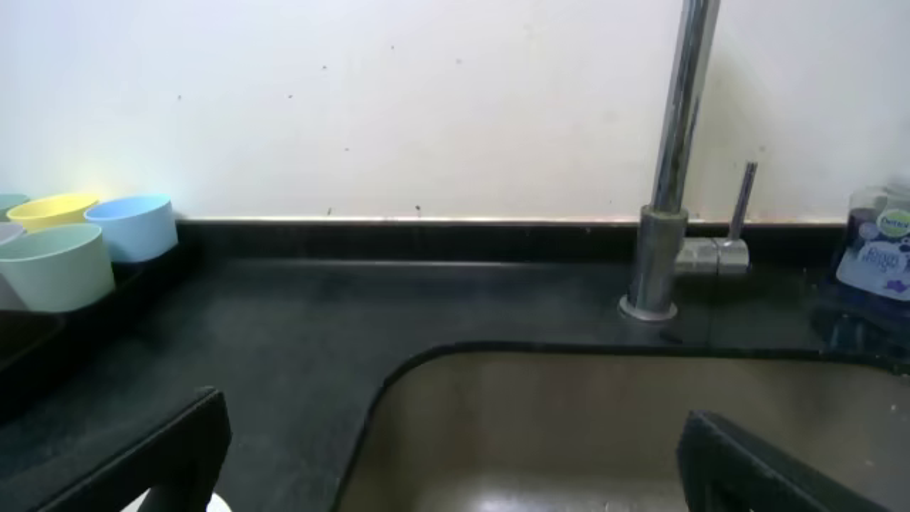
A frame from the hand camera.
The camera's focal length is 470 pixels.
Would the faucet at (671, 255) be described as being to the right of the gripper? yes
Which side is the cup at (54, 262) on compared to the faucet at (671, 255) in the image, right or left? left
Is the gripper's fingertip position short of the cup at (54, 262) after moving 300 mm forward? no
